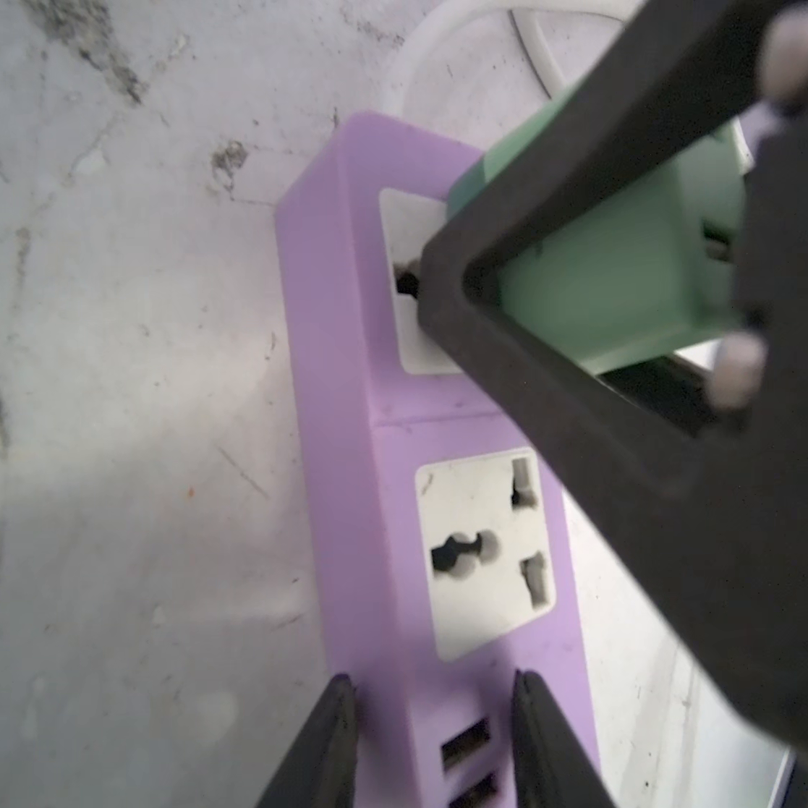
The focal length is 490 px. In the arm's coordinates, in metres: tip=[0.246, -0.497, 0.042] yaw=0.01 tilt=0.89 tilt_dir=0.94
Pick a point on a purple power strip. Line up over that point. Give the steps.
Purple power strip: at (349, 449)
Going straight down, the gripper lands at: (436, 708)
Gap right in the picture ~ -0.019 m
Gap up in the picture ~ 0.046 m
Picture right, in the arm's axes = (cos(yaw), sin(yaw)) = (cos(0.01), sin(0.01)) = (1.000, 0.010)
Picture up, in the arm's axes = (-sin(yaw), cos(yaw)) = (-0.010, 1.000)
Move = gap right * picture right + gap up * picture up = -0.019 * (1.000, 0.010) + 0.046 * (-0.010, 1.000) = (-0.019, 0.046) m
New position = tip + move = (0.246, -0.497) + (-0.019, 0.046) = (0.227, -0.451) m
Distance to move = sqrt((-0.019)**2 + 0.046**2) = 0.050 m
Lined up before the move (within 0.02 m)? 0.050 >= 0.02, so no
